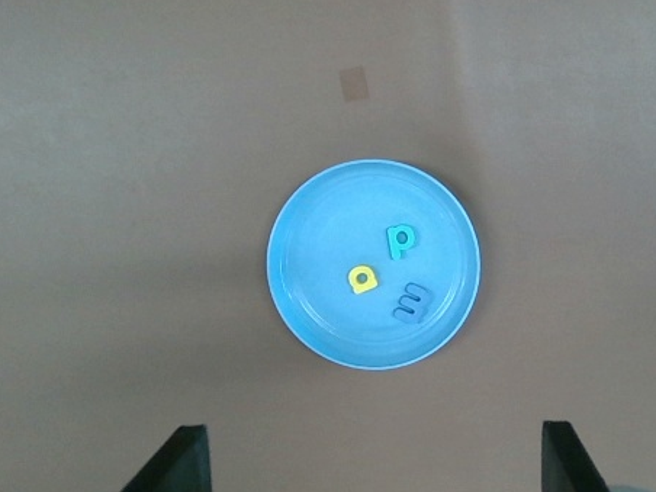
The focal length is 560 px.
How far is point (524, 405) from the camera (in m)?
0.560
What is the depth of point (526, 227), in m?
0.539
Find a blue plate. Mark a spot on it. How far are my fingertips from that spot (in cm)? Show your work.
Where the fingertips would meet: at (378, 433), depth ≈ 16.4 cm
Blue plate: at (308, 302), depth ≈ 54.2 cm
Forward = object depth − fingertip depth = 54.2 − 16.4 = 37.8 cm
Right of the fingertips ≈ -9.1 cm
Down from the fingertips ≈ 1.6 cm
Distance = √(forward² + right² + down²) = √(37.8² + (-9.1)² + 1.6²) = 38.9 cm
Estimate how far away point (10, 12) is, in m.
0.521
